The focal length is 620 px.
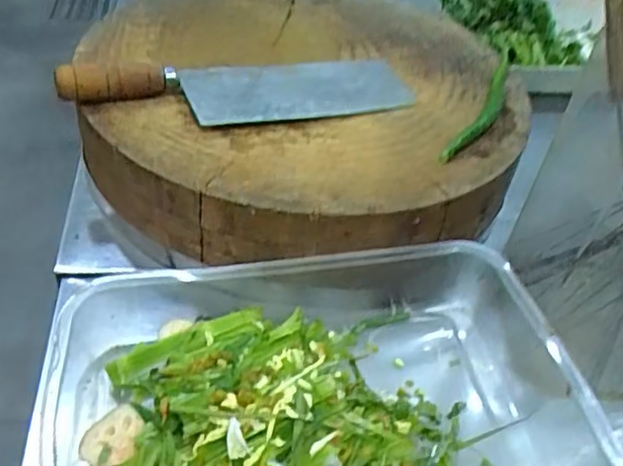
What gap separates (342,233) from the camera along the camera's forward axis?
0.495 m

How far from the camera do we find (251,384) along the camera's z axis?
43.6 cm

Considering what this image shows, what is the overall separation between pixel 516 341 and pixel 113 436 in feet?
1.077

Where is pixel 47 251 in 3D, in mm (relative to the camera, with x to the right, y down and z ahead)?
(-719, 50, 1705)

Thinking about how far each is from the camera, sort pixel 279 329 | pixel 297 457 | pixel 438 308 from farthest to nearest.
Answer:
pixel 438 308 → pixel 279 329 → pixel 297 457

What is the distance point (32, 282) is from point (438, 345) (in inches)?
55.14

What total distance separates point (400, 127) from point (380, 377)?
0.741ft

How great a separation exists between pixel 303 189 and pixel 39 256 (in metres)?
1.421

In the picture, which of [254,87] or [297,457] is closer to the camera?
[297,457]

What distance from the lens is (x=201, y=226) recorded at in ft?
1.645

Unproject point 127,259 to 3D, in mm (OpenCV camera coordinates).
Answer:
(-164, 23, 555)

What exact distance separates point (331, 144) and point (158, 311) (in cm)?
20.5

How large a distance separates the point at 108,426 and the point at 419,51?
1.588ft

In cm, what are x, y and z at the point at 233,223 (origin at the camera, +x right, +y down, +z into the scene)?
(-6.1, -0.7, 48.9)

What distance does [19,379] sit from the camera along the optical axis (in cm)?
135.6

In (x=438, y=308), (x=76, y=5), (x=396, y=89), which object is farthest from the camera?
(x=76, y=5)

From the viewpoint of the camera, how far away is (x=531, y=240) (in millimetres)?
554

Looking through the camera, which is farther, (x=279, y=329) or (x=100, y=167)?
(x=100, y=167)

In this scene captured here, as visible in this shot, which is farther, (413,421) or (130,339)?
(130,339)

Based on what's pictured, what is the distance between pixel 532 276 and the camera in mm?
555

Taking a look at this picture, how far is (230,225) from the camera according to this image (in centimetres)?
49.2

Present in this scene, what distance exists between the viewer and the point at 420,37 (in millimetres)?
699

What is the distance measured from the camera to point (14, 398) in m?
1.317
